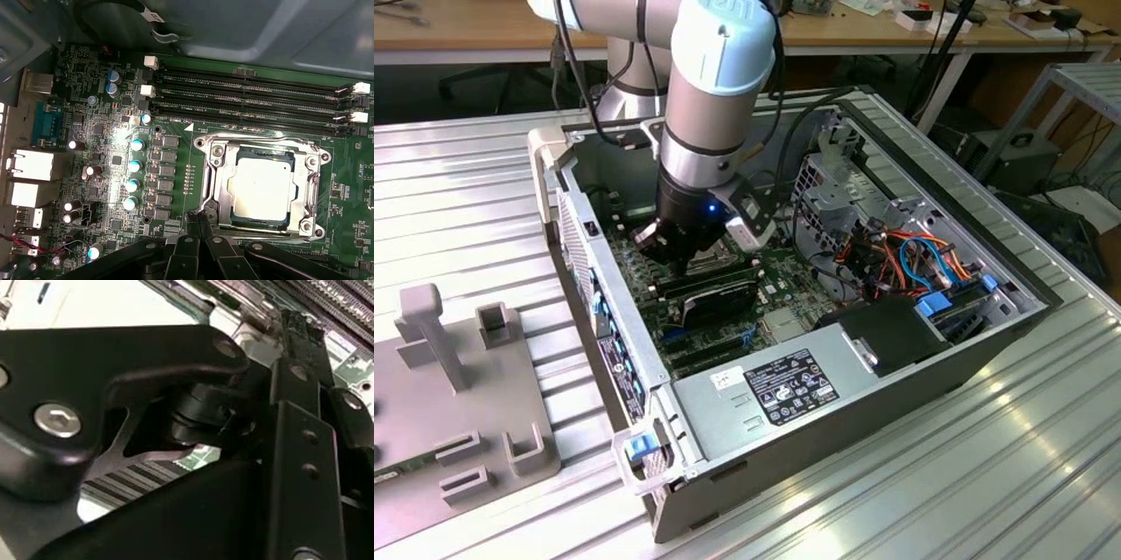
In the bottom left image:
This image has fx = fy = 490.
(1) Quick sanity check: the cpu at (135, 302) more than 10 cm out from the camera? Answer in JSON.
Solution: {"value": true}
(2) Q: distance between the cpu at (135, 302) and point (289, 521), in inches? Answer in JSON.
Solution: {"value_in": 3.9}
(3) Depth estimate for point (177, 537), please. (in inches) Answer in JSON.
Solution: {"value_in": 2.8}
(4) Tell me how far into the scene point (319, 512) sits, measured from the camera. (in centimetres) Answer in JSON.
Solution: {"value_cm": 7.7}
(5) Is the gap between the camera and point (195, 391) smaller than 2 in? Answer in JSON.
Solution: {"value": false}
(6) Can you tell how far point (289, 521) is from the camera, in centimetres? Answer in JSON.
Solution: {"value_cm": 7.2}
